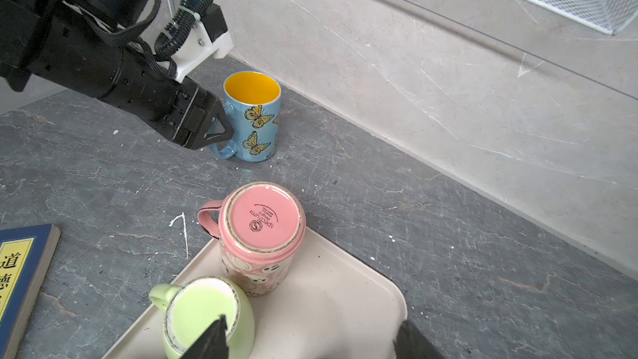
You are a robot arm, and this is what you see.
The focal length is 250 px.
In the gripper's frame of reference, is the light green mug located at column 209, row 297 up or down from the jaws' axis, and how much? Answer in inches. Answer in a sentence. The up/down move of the end effector in its own frame that lines it up with the light green mug located at column 209, row 297 is 3.2 in down.
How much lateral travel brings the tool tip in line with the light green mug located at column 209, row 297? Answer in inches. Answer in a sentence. The side-to-side move that centers the gripper on the light green mug located at column 209, row 297 is 3.6 in to the left.
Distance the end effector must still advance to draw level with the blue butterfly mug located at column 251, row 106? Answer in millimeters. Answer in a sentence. Looking down the gripper's axis, the fingertips are behind the blue butterfly mug located at column 251, row 106 by 297 mm.
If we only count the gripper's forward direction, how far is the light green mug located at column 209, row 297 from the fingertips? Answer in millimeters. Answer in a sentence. Only counting the approach direction, the light green mug located at column 209, row 297 is forward of the fingertip plane by 85 mm.
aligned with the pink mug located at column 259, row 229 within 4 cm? No.
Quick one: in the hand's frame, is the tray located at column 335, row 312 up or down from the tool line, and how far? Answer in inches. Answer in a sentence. The up/down move of the end effector in its own frame that lines it up with the tray located at column 335, row 312 is 7.4 in down.
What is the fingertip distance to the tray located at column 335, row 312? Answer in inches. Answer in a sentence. The separation between the fingertips and the tray located at column 335, row 312 measures 9.7 in.
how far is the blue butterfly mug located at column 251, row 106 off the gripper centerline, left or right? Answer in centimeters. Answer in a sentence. Lining my fingers up with the blue butterfly mug located at column 251, row 106 takes a sideways move of 9.3 cm to the left.
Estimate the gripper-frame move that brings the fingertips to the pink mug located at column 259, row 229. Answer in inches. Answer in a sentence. In the tool frame, the offset from the fingertips to the pink mug located at column 259, row 229 is 2.2 in to the left, 2.0 in down and 5.3 in forward.
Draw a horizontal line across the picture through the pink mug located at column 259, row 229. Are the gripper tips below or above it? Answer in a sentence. In the picture, the gripper tips are below the pink mug located at column 259, row 229.
